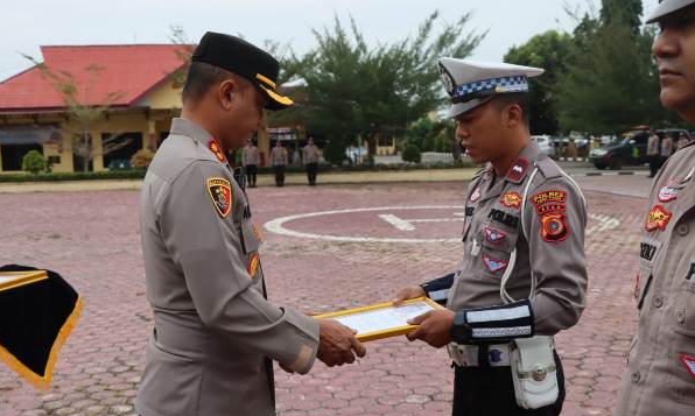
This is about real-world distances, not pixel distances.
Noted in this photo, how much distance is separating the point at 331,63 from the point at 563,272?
2423 centimetres

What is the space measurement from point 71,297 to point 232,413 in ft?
4.58

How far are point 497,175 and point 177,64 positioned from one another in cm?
3140

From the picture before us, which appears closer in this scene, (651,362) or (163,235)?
(651,362)

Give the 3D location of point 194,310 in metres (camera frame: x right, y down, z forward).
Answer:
(-0.50, 0.34, 2.01)

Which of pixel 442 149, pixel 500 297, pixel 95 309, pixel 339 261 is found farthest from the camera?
pixel 442 149

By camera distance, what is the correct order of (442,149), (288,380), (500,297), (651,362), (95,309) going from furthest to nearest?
1. (442,149)
2. (95,309)
3. (288,380)
4. (500,297)
5. (651,362)

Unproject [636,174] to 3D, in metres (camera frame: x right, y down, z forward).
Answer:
(12.02, -1.41, 25.47)

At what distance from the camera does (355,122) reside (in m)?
25.4

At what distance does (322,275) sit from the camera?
26.8 feet

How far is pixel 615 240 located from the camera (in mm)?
10346

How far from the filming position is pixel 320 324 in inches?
84.7

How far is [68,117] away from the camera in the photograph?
30.0 metres

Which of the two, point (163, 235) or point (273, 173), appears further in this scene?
point (273, 173)

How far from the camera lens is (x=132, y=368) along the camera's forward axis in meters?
4.97

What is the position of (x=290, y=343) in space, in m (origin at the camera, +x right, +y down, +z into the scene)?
(-0.18, 0.44, 2.01)

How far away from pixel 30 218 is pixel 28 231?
2647 millimetres

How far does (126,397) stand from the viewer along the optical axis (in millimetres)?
4387

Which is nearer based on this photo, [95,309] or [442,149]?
[95,309]

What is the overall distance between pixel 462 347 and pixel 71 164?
31730 millimetres

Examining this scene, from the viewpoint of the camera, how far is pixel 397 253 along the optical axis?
9595 millimetres

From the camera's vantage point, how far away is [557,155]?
4111cm

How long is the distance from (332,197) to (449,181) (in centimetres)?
766
